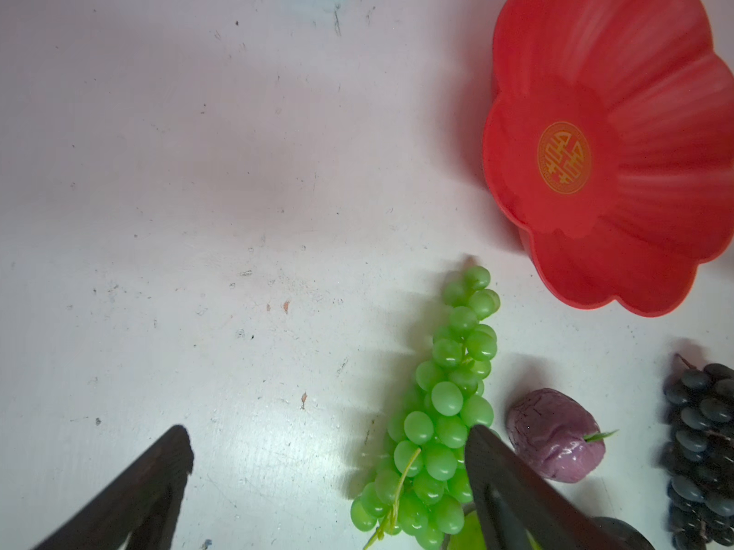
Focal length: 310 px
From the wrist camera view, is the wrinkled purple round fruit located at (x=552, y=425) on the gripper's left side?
No
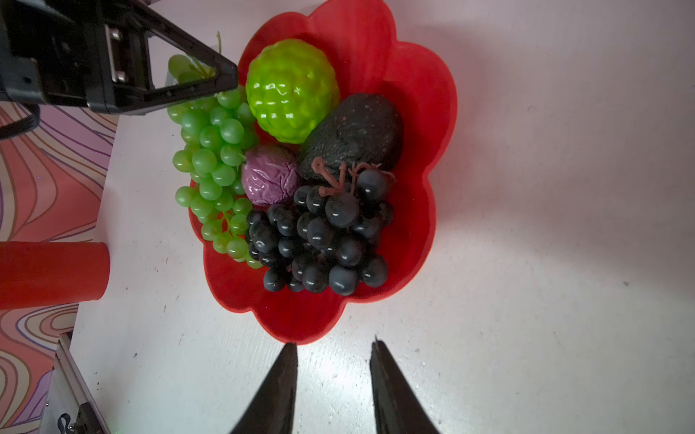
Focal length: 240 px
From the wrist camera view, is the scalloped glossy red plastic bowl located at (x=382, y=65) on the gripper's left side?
No
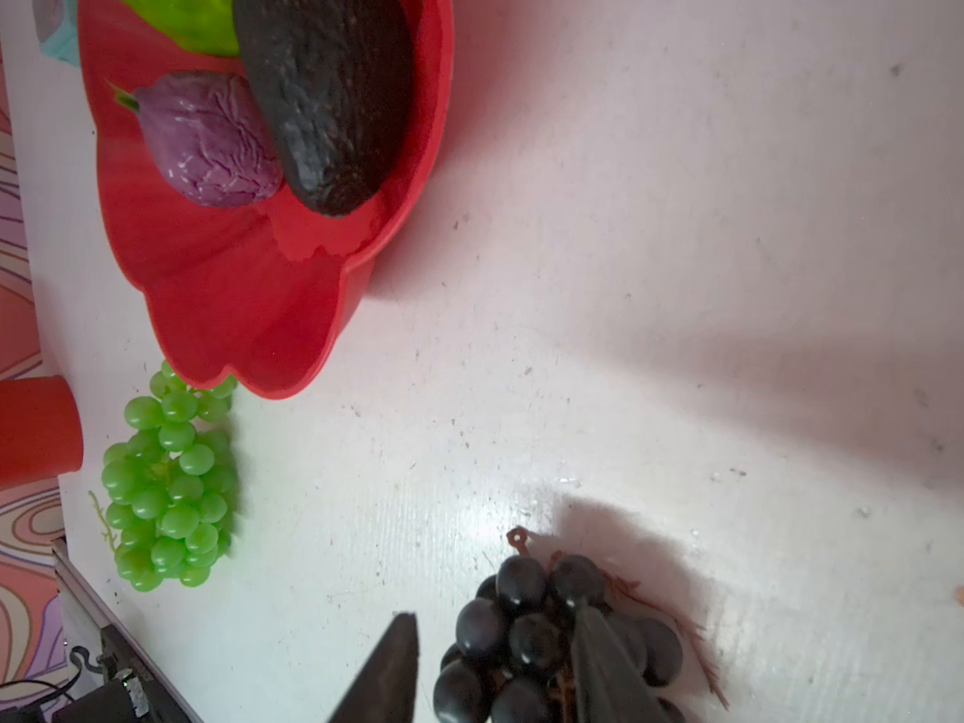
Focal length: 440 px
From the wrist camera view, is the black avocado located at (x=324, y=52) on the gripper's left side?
Yes
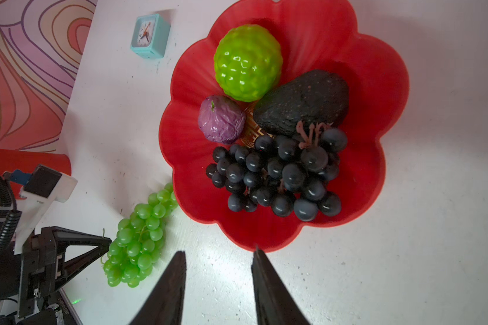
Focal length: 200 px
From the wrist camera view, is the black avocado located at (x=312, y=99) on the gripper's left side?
No
